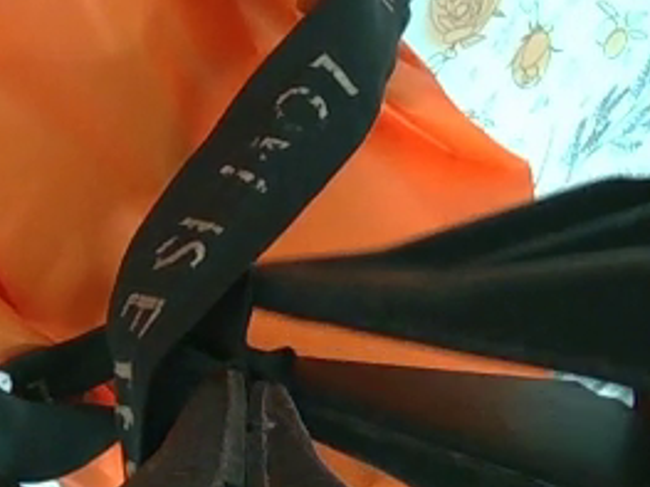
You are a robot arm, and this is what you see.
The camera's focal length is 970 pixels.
[INFO] the ribbon at <285, 137> depth estimate: 17.5 cm
[INFO] viewer distance to the point at <532, 72>: 32.9 cm
[INFO] the ribbon at <285, 137> / the point at <11, 186> distance: 5.4 cm
[INFO] the point at <332, 1>–the point at <532, 72> distance: 15.8 cm
